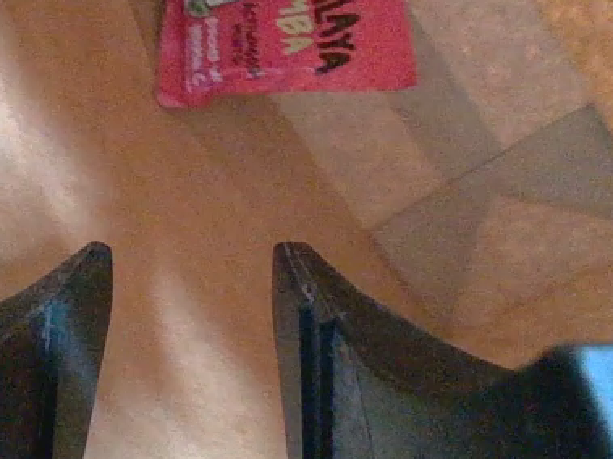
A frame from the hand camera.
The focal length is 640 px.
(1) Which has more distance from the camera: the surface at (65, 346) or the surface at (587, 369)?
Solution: The farther one is the surface at (65, 346).
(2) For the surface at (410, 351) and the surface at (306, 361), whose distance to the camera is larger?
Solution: The surface at (306, 361), I'd say.
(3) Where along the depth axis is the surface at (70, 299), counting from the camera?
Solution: Estimated at 106 mm.
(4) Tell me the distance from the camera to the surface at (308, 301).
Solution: Depth: 111 mm.
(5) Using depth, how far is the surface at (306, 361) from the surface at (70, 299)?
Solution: That's roughly 42 mm.
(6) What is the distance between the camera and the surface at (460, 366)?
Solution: It's 79 mm away.
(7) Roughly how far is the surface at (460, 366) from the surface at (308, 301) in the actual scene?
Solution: My estimate is 37 mm.
